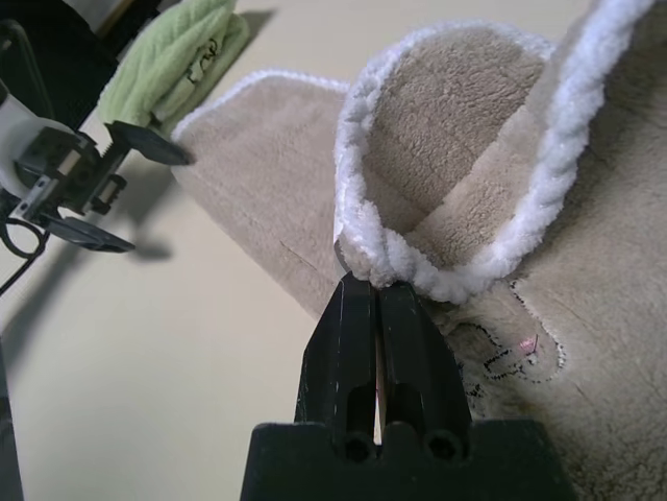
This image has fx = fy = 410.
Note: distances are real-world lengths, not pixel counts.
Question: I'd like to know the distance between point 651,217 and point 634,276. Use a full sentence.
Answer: Taking depth into account, point 651,217 and point 634,276 are 2.3 cm apart.

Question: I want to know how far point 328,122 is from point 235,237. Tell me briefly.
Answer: The distance from point 328,122 to point 235,237 is 9.7 cm.

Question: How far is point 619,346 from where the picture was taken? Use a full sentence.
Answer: Relative to the camera, point 619,346 sits at a depth of 12.3 cm.

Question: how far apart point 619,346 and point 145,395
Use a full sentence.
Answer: Taking depth into account, point 619,346 and point 145,395 are 24.4 cm apart.

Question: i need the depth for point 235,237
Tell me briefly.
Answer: Point 235,237 sits 27.2 cm from the camera.

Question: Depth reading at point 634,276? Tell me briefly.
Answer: Point 634,276 is at a depth of 13.1 cm.

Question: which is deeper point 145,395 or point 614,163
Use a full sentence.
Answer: Checking point 145,395 against point 614,163, the farther from the camera turns out to be point 145,395.

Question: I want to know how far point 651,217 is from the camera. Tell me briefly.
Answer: The distance from the camera to point 651,217 is 13.8 cm.

